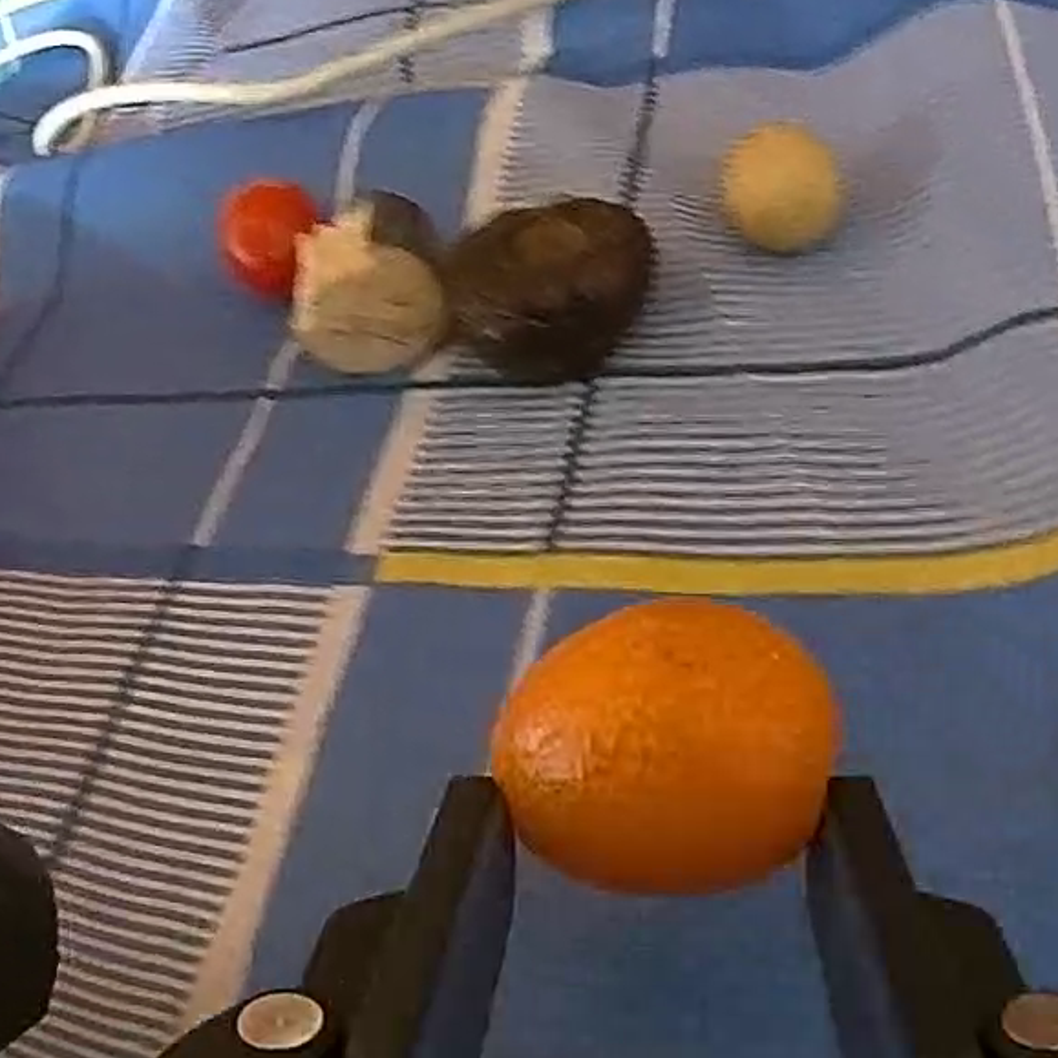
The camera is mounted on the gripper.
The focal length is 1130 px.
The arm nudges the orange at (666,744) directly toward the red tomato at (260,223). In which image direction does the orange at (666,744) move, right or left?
left
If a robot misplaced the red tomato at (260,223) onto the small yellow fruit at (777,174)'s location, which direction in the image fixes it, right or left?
left
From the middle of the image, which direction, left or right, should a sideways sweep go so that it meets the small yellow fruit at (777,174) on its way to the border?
right
